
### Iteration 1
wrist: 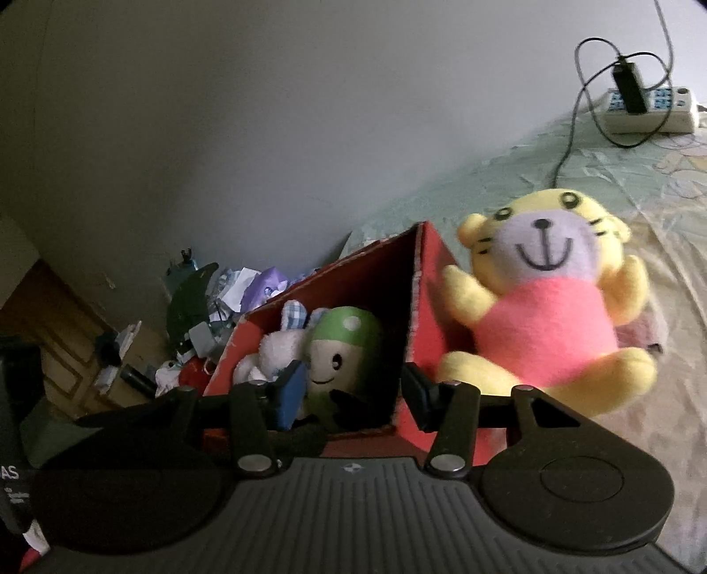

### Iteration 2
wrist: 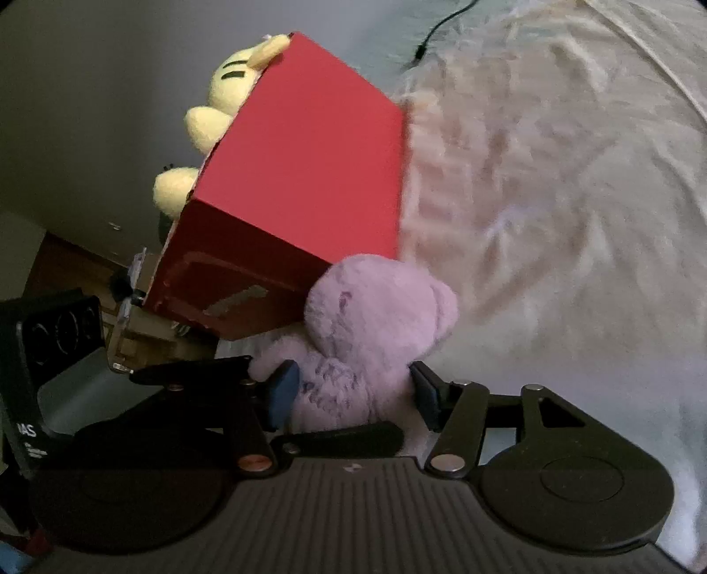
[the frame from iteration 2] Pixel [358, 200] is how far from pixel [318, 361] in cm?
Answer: About 11.2 cm
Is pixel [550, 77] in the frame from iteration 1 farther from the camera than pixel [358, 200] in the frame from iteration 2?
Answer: Yes
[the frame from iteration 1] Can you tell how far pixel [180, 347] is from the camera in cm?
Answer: About 81.7 cm
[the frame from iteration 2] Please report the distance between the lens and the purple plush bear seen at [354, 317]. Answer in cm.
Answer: About 12.4 cm
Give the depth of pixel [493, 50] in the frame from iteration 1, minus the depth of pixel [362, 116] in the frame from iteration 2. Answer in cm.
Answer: 17.4 cm
